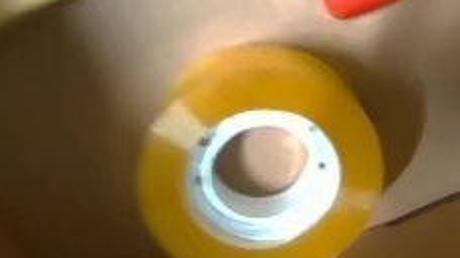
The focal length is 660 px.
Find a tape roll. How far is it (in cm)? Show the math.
Location: (247, 238)
Opposite edges: (157, 115), (368, 221)
Span in the image = sqrt((368 - 157)**2 + (221 - 115)**2) = 236 px
Physical span ~ 5.6 cm
Distance = focal length * physical span / span in the image = 660 * 5.6 / 236 = 15.7 cm
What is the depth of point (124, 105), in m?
0.158
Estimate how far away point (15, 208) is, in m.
0.164
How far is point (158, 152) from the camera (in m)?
0.148
